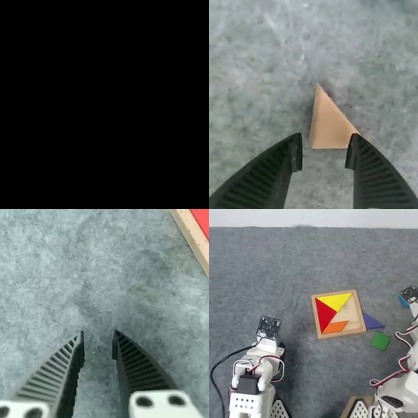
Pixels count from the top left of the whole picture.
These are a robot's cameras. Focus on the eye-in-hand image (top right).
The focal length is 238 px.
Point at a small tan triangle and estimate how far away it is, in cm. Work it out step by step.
Location: (325, 126)
Endpoints: (310, 134), (339, 109)
Size in pixels = sqrt((339 - 310)^2 + (134 - 109)^2) = 38 px
True size: about 2.1 cm
Distance = focal length * true size / size in pixels = 238 * 2.1 / 38 = 13.2 cm
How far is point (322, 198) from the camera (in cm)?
15.0
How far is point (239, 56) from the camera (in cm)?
11.3
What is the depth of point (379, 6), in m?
0.12
